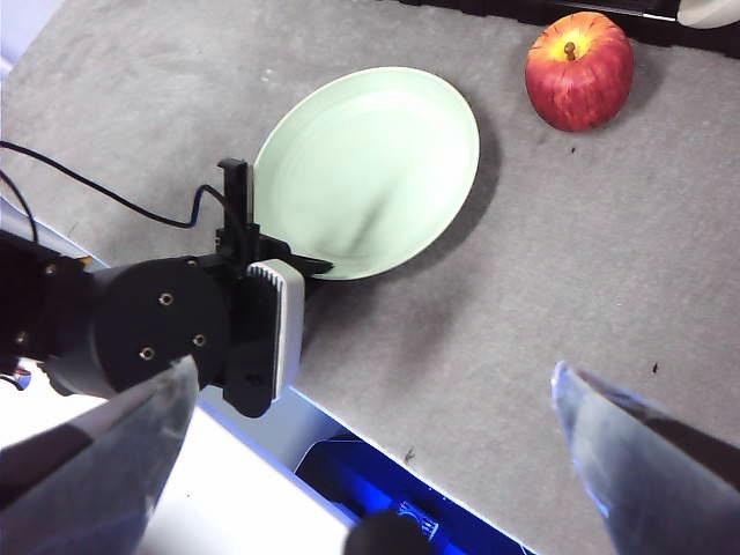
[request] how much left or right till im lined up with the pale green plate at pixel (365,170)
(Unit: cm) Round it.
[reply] 1 left
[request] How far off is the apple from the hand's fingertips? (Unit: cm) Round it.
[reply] 29
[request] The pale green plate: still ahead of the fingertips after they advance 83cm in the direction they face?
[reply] No
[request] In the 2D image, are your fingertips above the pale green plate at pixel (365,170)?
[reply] No
